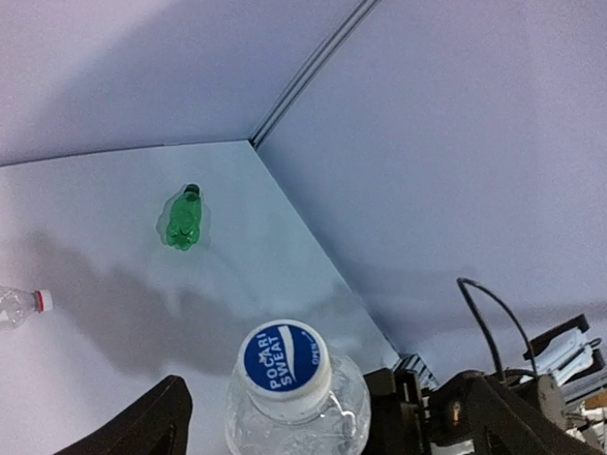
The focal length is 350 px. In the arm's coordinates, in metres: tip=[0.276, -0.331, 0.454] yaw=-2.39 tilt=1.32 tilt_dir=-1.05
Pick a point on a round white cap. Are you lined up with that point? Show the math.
Round white cap: pixel (281, 358)
Where the gripper would land if lowered straight down: (285, 413)
Offset right in the picture ≈ -0.008 m
Offset up in the picture ≈ 0.016 m
Picture right, in the arm's axes = (cos(yaw), sin(yaw)) = (cos(-2.39), sin(-2.39)) = (-0.731, -0.683)
Picture up, in the arm's axes = (-sin(yaw), cos(yaw)) = (0.683, -0.731)
Move = offset right × picture right + offset up × picture up = -0.008 × (-0.731, -0.683) + 0.016 × (0.683, -0.731) = (0.017, -0.006) m
Target = tip + move = (0.276, -0.331) + (0.017, -0.006) = (0.293, -0.337) m
Distance to move = √(0.017² + (-0.006)²) = 0.018 m
Lined up (within 0.02 m)? 0.018 < 0.02, so yes
